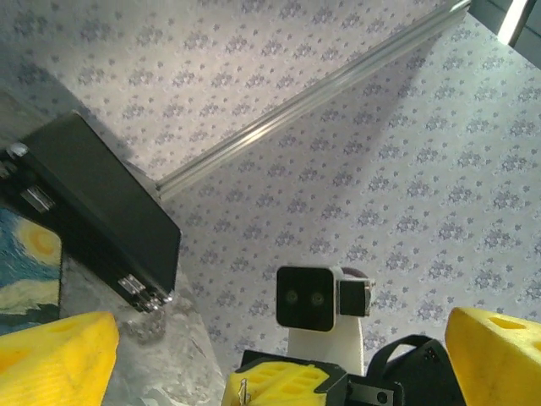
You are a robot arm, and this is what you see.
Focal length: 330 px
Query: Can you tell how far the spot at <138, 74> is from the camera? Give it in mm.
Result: 643 mm
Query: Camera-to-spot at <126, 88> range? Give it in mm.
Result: 655 mm
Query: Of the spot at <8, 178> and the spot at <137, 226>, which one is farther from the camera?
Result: the spot at <137, 226>
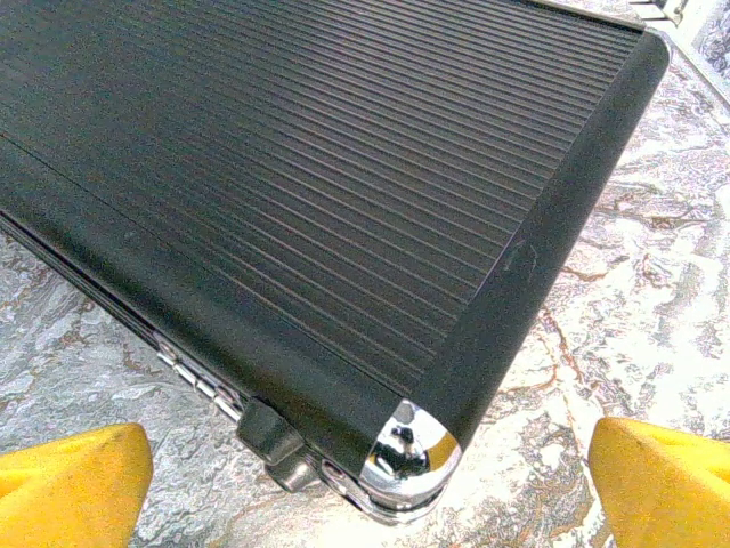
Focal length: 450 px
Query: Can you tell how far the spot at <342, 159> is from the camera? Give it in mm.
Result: 128 mm
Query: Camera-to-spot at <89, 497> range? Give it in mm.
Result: 75 mm
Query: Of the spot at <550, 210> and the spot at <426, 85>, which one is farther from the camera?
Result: the spot at <426, 85>
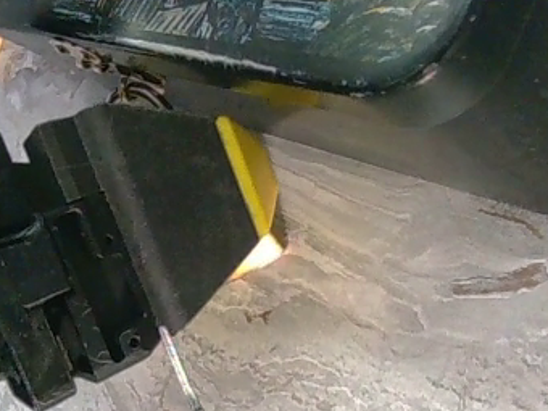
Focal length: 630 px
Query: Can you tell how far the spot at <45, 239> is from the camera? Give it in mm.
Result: 138 mm
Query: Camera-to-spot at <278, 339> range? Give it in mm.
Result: 205 mm
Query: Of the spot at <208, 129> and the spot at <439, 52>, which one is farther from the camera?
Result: the spot at <208, 129>
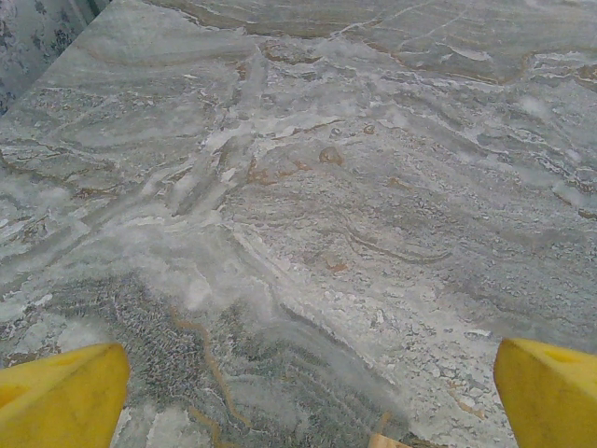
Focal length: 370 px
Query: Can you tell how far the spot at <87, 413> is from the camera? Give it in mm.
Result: 79 mm
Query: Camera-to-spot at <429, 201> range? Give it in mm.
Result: 196 mm
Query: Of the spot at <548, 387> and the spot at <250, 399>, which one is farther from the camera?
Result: the spot at <250, 399>
